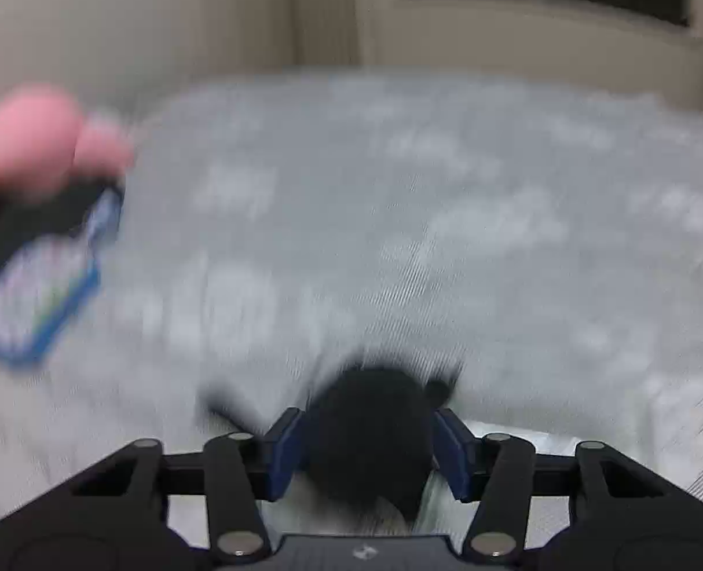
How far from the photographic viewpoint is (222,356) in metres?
0.313

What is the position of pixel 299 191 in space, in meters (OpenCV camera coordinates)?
(-0.065, -0.116, 0.525)

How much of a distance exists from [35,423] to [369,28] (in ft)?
6.535

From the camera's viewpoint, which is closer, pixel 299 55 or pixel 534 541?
pixel 534 541

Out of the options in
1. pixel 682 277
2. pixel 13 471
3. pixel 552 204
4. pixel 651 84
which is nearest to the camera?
pixel 13 471

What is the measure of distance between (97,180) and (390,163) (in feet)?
1.371

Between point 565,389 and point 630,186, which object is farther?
point 630,186

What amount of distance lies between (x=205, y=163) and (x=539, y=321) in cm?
56.3

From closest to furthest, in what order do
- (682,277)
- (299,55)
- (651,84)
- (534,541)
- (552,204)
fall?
(534,541)
(682,277)
(552,204)
(651,84)
(299,55)

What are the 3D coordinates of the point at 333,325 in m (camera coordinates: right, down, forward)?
(-0.013, 0.030, 0.328)

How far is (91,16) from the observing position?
2.759 feet

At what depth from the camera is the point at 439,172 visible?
1.773 ft

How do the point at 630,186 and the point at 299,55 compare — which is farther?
the point at 299,55

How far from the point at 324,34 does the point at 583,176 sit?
166.6 cm

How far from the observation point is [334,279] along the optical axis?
37.6 centimetres

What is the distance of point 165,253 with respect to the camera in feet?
1.452

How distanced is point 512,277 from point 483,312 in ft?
0.187

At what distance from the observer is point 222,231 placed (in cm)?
46.4

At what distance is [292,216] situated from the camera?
18.63 inches

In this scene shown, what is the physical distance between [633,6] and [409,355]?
2079 mm

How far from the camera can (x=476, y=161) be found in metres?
0.564

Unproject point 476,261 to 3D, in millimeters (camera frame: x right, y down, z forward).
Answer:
(113, -23, 381)

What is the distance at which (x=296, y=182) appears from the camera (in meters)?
0.550
